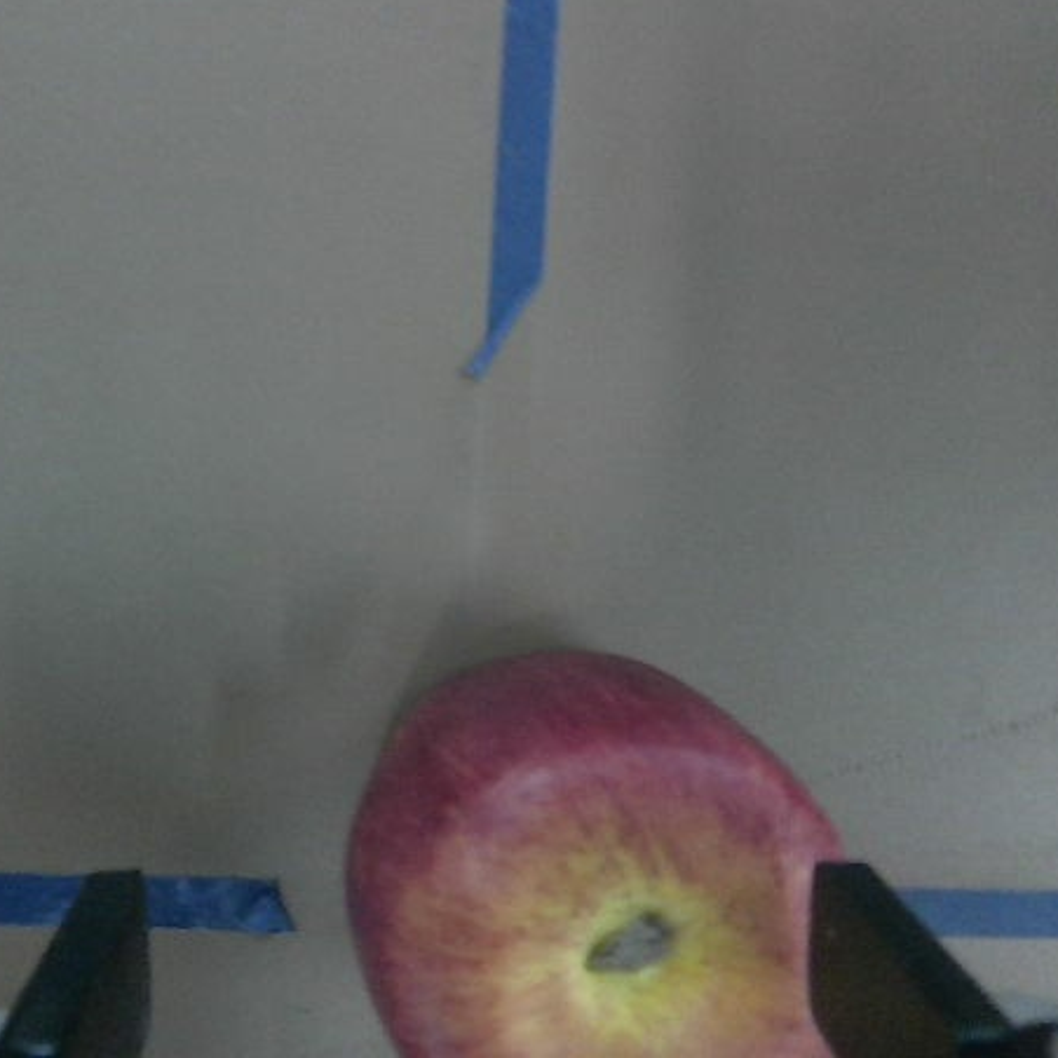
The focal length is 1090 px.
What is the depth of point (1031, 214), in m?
0.208
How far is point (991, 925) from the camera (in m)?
0.218
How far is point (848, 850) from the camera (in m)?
0.214
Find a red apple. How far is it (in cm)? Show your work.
Pixel: (580, 848)
Endpoints: (348, 855), (838, 855)
Span in the image = 838 - 348 = 490 px
Real span ≈ 7.5 cm
Depth = focal length * real span / span in the image = 1090 * 7.5 / 490 = 16.7 cm
